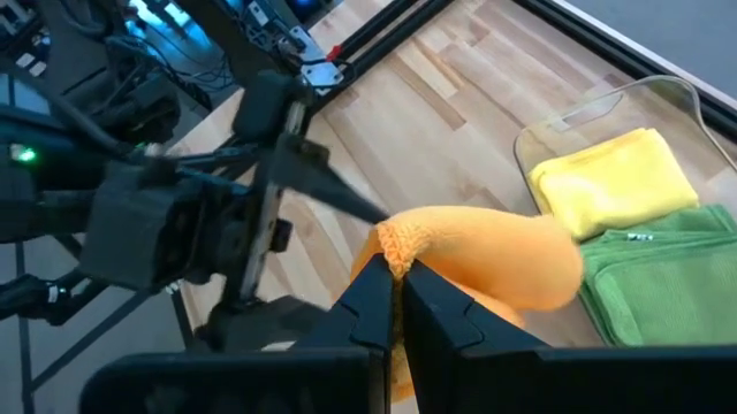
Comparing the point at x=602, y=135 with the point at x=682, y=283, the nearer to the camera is the point at x=682, y=283.
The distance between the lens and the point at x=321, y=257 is 55.7 centimeters.
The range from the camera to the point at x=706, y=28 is 45.8 centimeters.
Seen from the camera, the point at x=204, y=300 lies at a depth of 61.0 centimeters.
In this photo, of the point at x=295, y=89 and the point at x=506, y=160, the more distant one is the point at x=506, y=160.
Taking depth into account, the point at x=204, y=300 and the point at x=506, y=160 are 51.1 centimeters apart.
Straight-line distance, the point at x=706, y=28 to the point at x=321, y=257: 57.4 centimeters.
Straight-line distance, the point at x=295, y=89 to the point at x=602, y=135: 42.3 centimeters.
